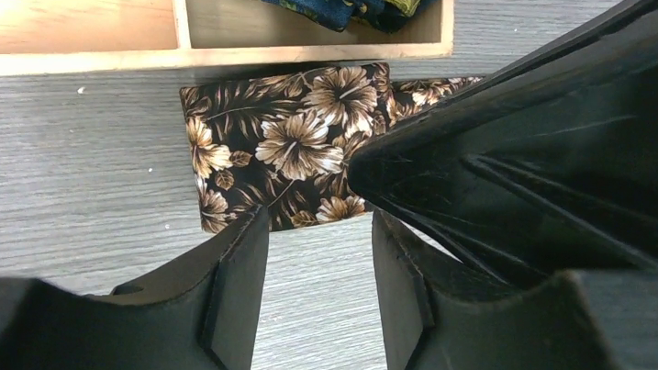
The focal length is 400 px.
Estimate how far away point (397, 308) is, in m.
0.100
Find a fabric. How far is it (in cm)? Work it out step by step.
Pixel: (278, 128)
Edge pixels: (327, 68), (347, 217)
Apparent size = √((347 - 327)² + (217 - 68)²) = 150 px
Actual size ≈ 5.8 cm
Distance = focal length · actual size / apparent size = 400 · 5.8 / 150 = 15.5 cm
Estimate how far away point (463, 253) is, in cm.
9.6
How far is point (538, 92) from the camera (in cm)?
6.9
